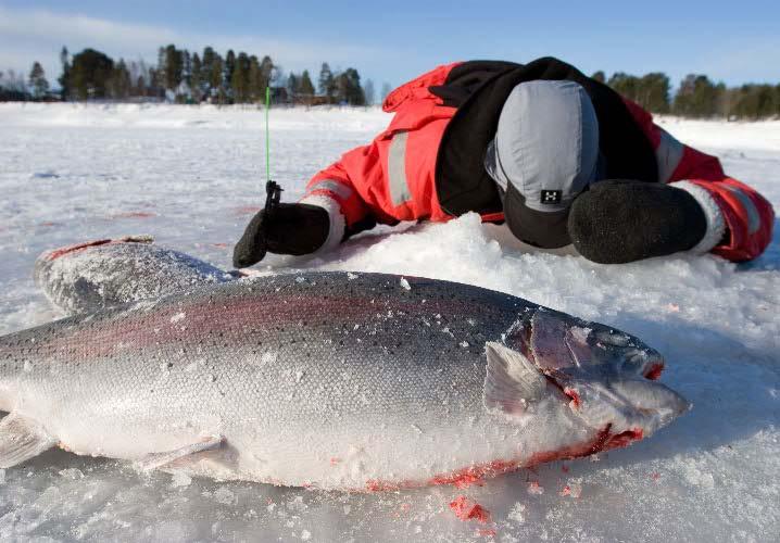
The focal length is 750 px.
(1) The spot at x=479, y=360 or the fishing rod at x=268, y=189, farther from camera?
Solution: I'd go with the fishing rod at x=268, y=189.
(2) The spot at x=643, y=130 or the spot at x=416, y=425, farther from camera?
Solution: I'd go with the spot at x=643, y=130.
(3) Estimate, in the real 3D scene, the distance from the spot at x=416, y=425 to the fishing rod at x=268, y=189. Roughly is fine.
Solution: 0.7 m or so.
(4) How far off is the spot at x=542, y=207 from whoever took this picture? Roughly is fine.
Solution: Approximately 1.3 m.
